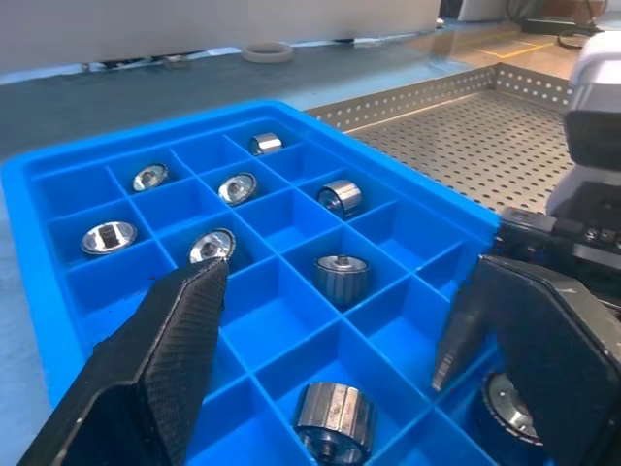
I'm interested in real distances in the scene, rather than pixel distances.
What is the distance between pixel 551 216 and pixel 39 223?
265 mm

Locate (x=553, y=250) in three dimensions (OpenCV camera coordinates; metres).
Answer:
(0.098, 0.007, 0.153)

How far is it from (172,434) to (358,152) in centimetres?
25.7

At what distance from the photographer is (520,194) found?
0.362 metres

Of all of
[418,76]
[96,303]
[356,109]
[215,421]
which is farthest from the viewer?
[418,76]

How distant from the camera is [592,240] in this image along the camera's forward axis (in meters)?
0.145

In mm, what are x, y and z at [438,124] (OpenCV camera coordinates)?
(163, -142, 489)

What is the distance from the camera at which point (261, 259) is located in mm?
242

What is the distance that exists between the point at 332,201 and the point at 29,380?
21.4cm

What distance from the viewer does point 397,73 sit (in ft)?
2.139

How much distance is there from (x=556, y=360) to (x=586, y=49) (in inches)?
4.67

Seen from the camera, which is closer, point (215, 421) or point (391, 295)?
point (215, 421)

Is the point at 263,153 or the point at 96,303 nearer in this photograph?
the point at 96,303

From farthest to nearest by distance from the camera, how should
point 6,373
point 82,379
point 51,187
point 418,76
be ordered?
1. point 418,76
2. point 51,187
3. point 6,373
4. point 82,379

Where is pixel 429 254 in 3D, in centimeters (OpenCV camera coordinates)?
(8.3, 1.4, 26.8)

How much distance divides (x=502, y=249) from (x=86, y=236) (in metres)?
0.248

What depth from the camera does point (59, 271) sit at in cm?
20.0

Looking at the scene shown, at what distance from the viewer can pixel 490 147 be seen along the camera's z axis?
44.1 centimetres

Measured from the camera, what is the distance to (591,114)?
12.5 cm

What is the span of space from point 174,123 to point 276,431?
10.44 inches

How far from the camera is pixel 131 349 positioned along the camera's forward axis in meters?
0.064

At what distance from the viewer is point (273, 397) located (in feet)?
0.605
